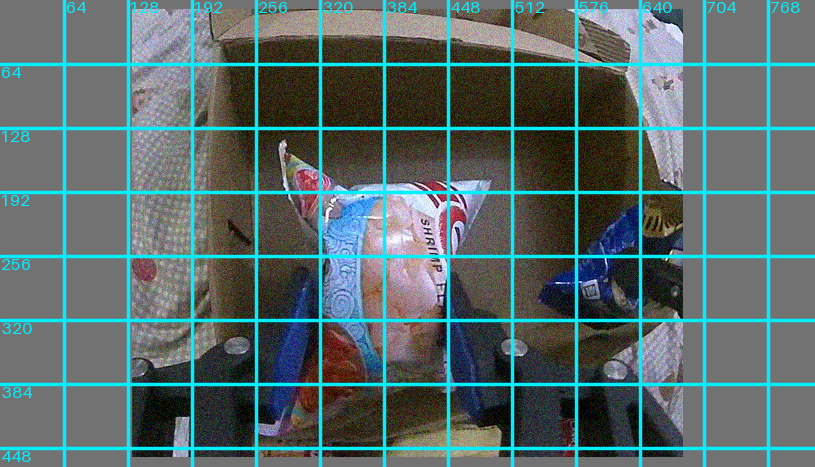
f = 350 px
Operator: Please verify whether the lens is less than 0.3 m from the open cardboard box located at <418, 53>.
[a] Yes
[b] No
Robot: [a] Yes
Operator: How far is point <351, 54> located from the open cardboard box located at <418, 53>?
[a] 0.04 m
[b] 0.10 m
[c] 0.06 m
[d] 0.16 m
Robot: [a] 0.04 m
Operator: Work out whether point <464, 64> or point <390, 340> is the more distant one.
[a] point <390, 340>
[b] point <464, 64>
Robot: [b] point <464, 64>
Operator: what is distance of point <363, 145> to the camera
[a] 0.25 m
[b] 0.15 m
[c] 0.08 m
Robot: [a] 0.25 m
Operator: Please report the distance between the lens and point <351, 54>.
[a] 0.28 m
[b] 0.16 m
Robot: [b] 0.16 m
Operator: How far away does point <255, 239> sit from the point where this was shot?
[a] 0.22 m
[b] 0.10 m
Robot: [a] 0.22 m
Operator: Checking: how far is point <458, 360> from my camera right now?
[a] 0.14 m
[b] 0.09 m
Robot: [b] 0.09 m
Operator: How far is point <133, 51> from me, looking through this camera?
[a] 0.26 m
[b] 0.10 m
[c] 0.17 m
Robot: [a] 0.26 m
